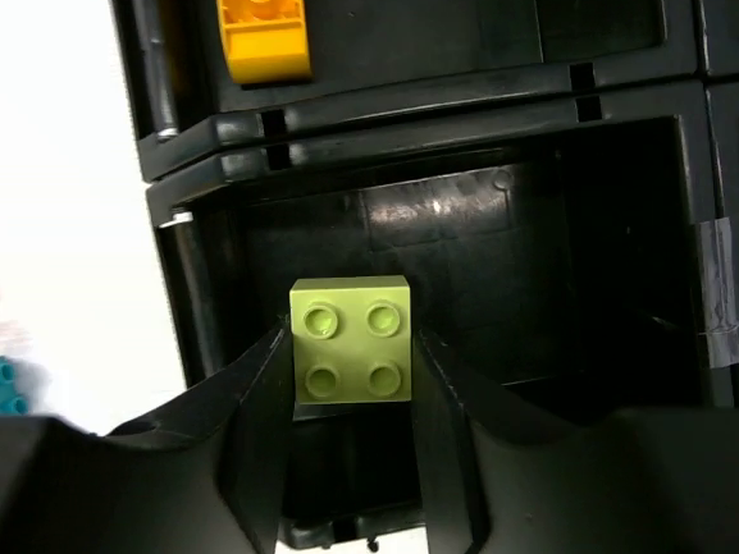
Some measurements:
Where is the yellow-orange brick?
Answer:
The yellow-orange brick is in the black bin at the top of the view.
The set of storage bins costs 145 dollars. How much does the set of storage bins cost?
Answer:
145 dollars
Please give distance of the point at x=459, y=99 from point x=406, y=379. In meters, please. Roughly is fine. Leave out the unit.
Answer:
0.08
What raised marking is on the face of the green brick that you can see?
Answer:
Four round studs
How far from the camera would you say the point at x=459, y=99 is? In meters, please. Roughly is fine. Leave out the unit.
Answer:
0.14
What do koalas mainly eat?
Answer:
Koalas mainly eat eucalyptus leaves.
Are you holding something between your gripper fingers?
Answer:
Yes, you are.
